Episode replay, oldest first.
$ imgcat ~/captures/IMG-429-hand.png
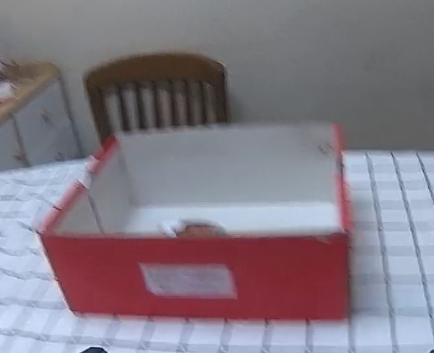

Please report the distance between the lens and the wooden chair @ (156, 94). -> Roughly 1338 millimeters from the viewpoint.
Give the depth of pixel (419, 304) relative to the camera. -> Close to 403 millimeters.
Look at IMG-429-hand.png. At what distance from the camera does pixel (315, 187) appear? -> Estimated at 560 millimeters.
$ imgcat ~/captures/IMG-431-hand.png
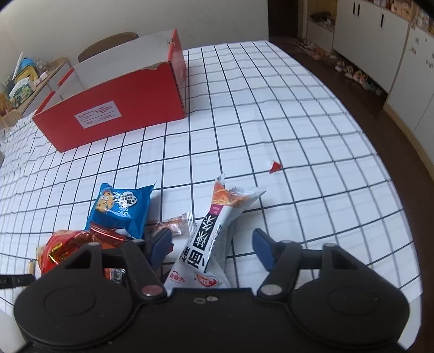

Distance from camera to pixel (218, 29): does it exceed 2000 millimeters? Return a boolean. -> false
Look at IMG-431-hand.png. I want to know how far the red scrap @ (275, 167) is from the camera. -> Estimated at 233 millimeters.
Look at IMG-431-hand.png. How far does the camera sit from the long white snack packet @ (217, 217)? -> Depth: 149 millimeters.
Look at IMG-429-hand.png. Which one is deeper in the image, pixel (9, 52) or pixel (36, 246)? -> Pixel (9, 52) is further away.
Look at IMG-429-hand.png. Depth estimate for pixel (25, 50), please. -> Roughly 1335 millimeters.
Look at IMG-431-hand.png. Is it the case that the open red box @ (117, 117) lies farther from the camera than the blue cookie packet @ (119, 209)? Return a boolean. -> true
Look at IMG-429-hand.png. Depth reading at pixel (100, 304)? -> Close to 442 millimeters.
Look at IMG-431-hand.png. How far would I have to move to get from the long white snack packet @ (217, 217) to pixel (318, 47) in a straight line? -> Just about 2781 millimeters.
